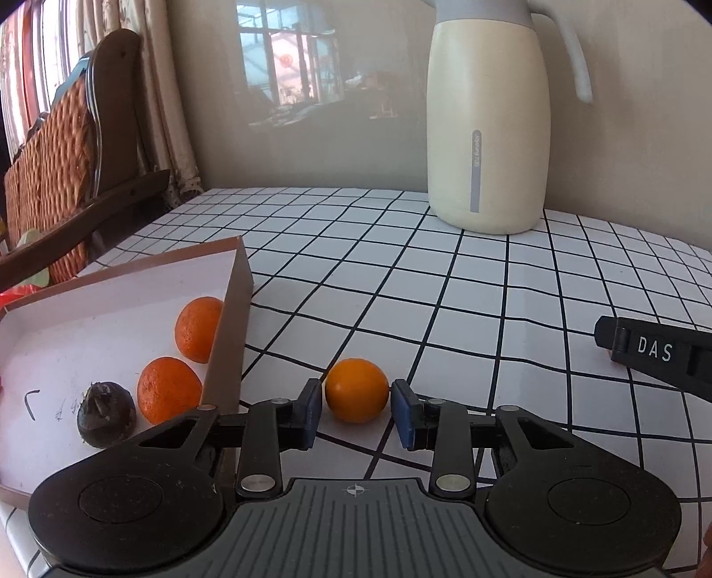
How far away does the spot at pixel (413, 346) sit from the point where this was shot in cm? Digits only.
20.1
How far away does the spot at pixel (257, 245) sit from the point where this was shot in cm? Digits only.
33.5
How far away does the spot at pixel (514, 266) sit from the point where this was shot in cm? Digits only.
26.0
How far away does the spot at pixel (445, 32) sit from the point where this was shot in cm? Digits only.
21.9
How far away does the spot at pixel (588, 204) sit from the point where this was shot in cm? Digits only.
34.7
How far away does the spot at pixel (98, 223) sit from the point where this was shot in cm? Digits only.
41.4
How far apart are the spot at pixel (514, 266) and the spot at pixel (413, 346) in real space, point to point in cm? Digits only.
13.0
